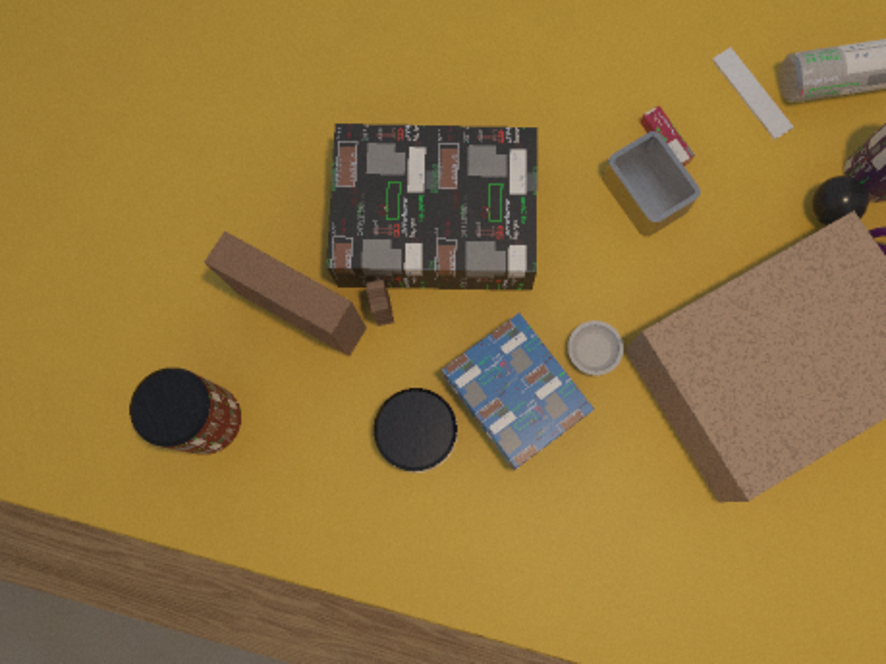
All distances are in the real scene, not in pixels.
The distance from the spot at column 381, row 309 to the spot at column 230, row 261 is 15 cm.
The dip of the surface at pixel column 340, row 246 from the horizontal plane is 0°.
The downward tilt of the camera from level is 77°.
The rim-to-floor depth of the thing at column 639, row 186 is 4 cm.
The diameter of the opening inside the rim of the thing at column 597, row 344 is 5 cm.
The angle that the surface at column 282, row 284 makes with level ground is 0°.
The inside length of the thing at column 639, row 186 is 8 cm.
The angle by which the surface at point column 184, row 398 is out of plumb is 90°.
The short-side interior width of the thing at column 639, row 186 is 5 cm.
